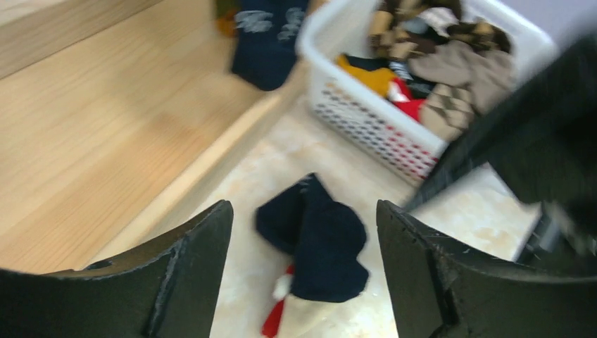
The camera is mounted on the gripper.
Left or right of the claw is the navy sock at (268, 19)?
Going by the photo, left.
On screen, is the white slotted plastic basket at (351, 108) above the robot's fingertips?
Yes.
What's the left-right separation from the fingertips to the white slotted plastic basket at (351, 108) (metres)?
Close to 0.049 metres right.
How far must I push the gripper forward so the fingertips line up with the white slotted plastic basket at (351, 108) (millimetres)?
166 millimetres or so.
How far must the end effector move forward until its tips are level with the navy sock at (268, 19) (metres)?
Roughly 0.140 metres ahead of the tips.
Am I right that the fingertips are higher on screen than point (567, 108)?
No.
